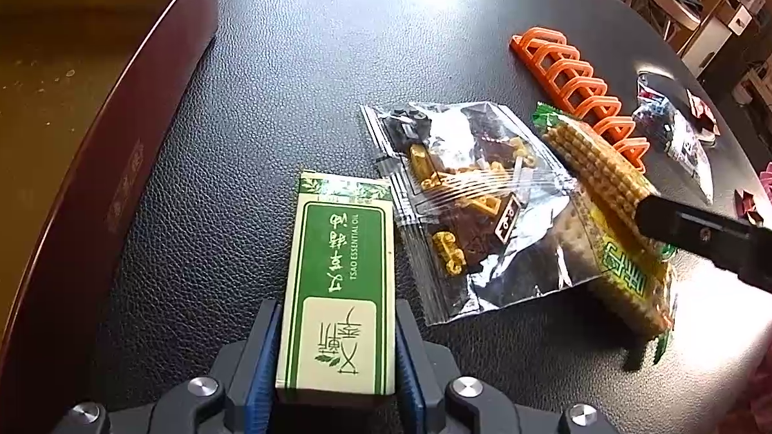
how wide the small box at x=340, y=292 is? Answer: 30 mm
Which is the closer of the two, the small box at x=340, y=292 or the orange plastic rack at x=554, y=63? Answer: the small box
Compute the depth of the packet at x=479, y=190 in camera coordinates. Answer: 163 mm
